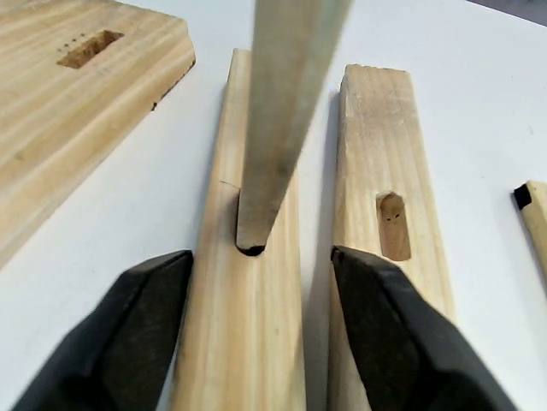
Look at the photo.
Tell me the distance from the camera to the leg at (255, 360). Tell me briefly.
The depth is 79 mm.
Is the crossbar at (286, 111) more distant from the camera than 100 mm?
no
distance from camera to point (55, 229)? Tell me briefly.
Estimated at 116 mm.
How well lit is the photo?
The photo is brightly and fairly evenly lit, with only soft shadows.
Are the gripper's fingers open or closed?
Open, with a gap between them
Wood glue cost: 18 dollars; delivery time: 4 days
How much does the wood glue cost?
The wood glue costs 18 dollars.
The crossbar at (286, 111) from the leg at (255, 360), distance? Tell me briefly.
Looks like 70 mm.
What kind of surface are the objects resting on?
They are resting on a plain white surface.
